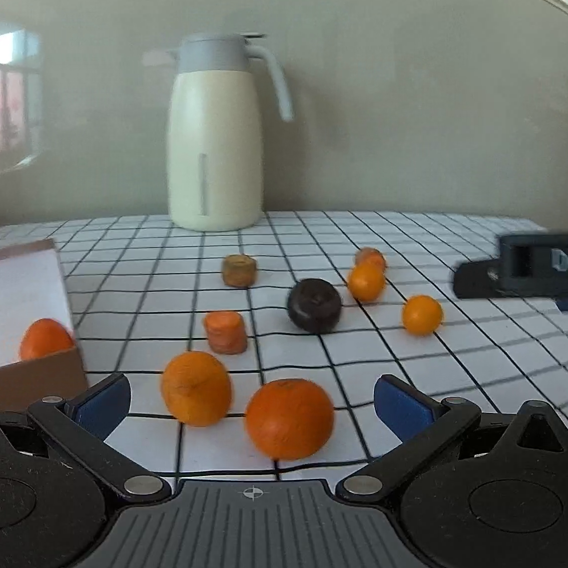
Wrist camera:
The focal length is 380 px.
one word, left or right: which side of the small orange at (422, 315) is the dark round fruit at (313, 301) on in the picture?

left

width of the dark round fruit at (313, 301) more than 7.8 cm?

no

